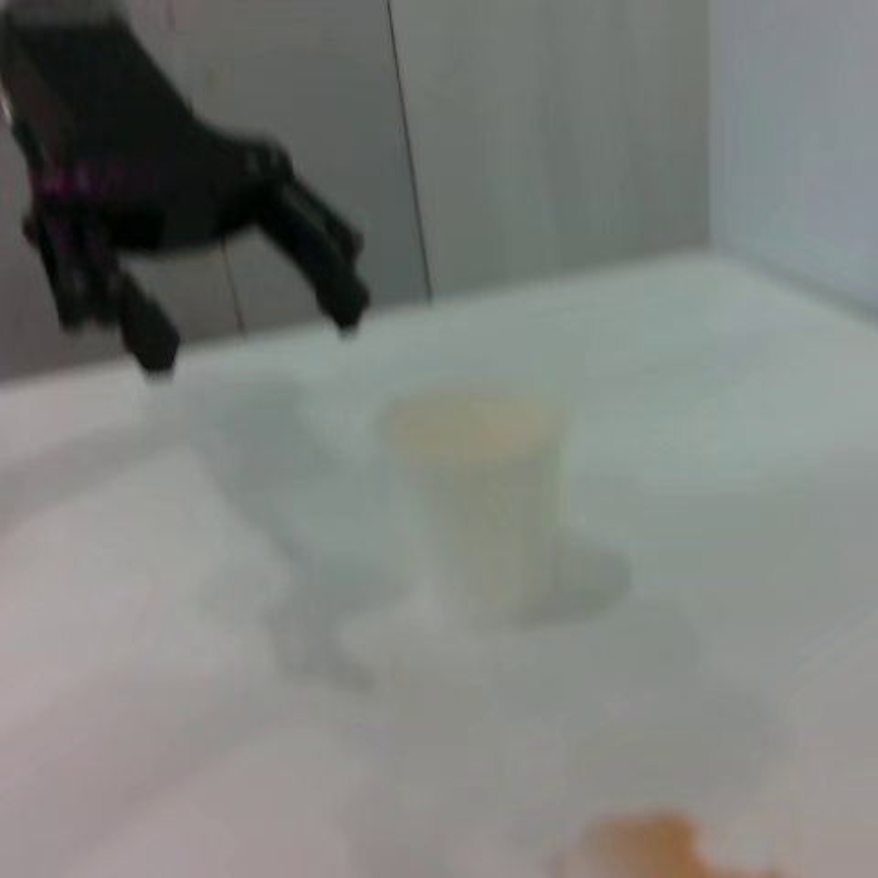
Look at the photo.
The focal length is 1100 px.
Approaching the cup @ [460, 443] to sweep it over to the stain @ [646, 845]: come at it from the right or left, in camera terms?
Left

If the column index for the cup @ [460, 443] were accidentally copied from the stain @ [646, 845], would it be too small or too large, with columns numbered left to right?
Too large

